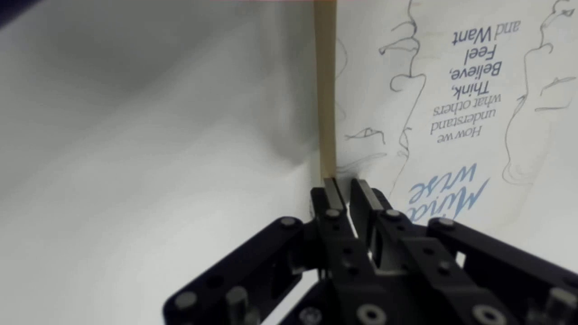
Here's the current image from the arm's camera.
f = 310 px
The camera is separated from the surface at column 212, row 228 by 187 millimetres.
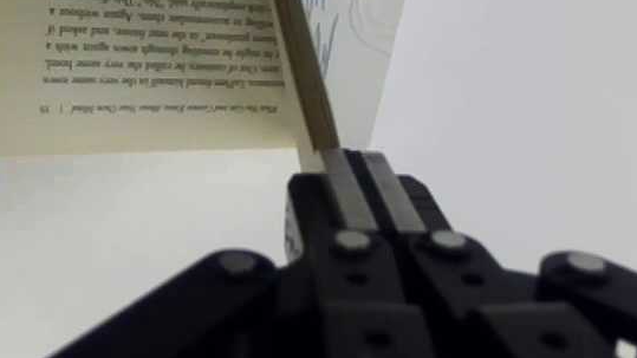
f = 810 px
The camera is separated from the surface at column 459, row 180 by 387 millimetres.
